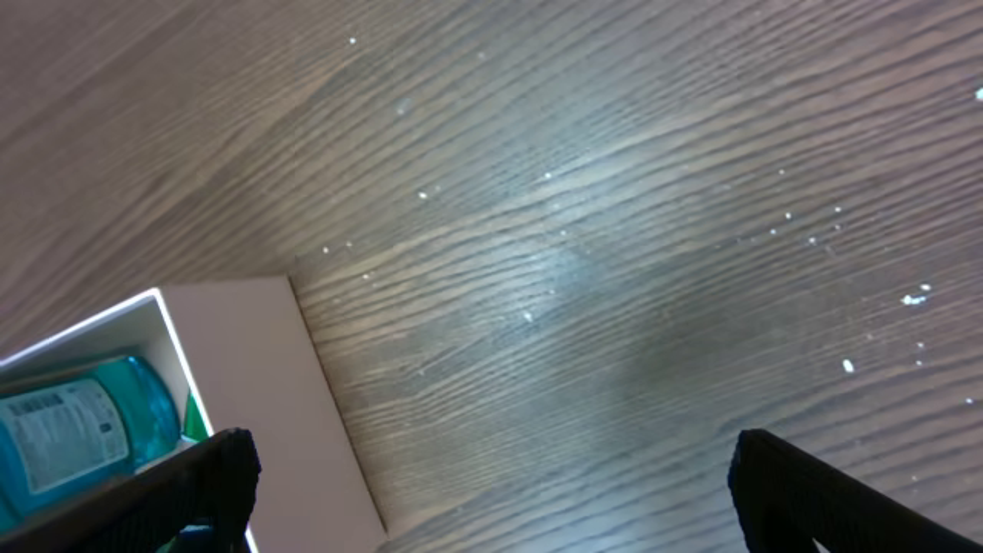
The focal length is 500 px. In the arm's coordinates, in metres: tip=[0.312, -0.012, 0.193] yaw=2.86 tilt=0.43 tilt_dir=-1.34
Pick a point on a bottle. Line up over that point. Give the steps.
Bottle: at (86, 427)
Where the gripper would land: (564, 315)
Gap right in the image: about -0.285 m
Gap up in the image: about -0.072 m
Image right, in the arm's axes = (cos(yaw), sin(yaw)) = (cos(2.86), sin(2.86)) = (-0.961, 0.278)
Image up, in the arm's axes = (-sin(yaw), cos(yaw)) = (-0.278, -0.961)
Move = gap right * image right + gap up * image up = -0.285 * (-0.961, 0.278) + (-0.072) * (-0.278, -0.961) = (0.294, -0.010) m
Goal = tip + move = (0.312, -0.012) + (0.294, -0.010) = (0.606, -0.022) m
Length of the move = sqrt(0.294^2 + (-0.010)^2) = 0.294 m
Lined up before the move (within 0.02 m)? 0.294 >= 0.02, so no
